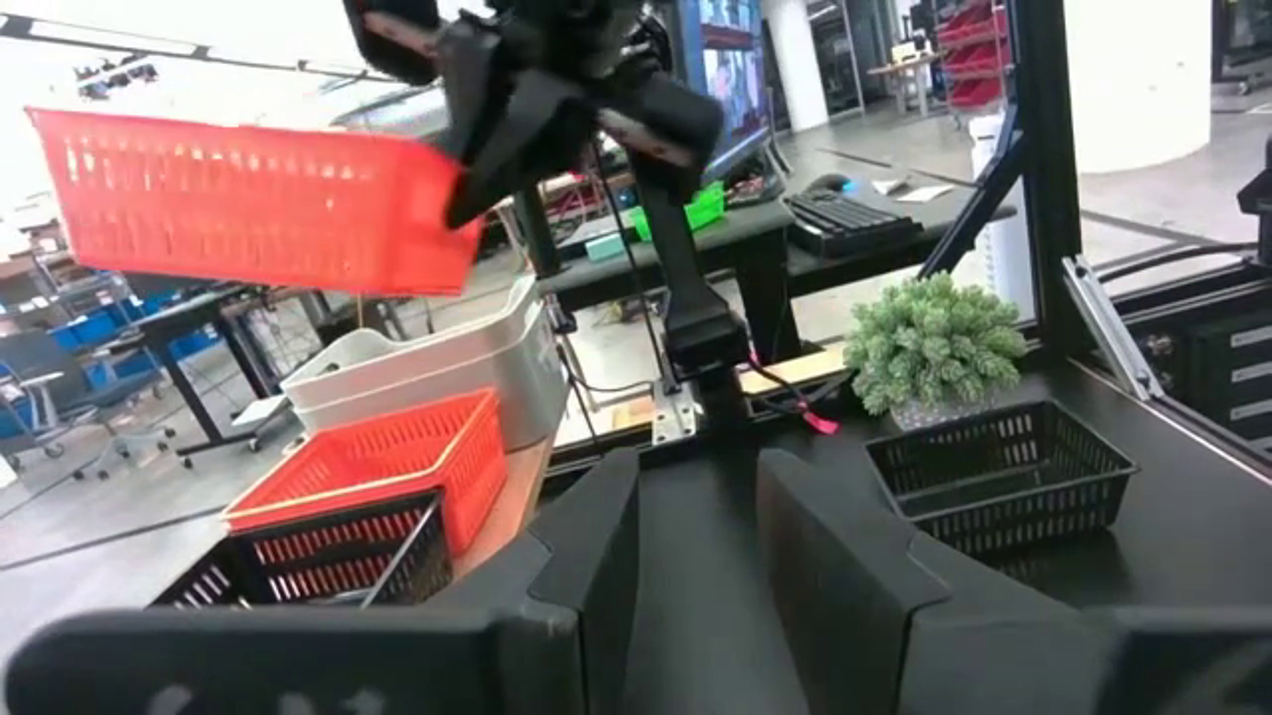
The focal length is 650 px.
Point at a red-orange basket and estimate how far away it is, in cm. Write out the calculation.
Pixel: (253, 205)
Opposite edges: (246, 281), (257, 128)
Size in pixels = √((257 − 246)² + (281 − 128)²) = 153 px
Real size ≈ 6.3 cm
Distance = focal length × real size ÷ size in pixels = 650 × 6.3 ÷ 153 = 26.8 cm
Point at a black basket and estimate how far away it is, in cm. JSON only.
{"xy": [956, 479], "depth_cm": 53.2}
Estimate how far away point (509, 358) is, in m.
0.47
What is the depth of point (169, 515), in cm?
308.9
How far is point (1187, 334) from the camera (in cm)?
63.1
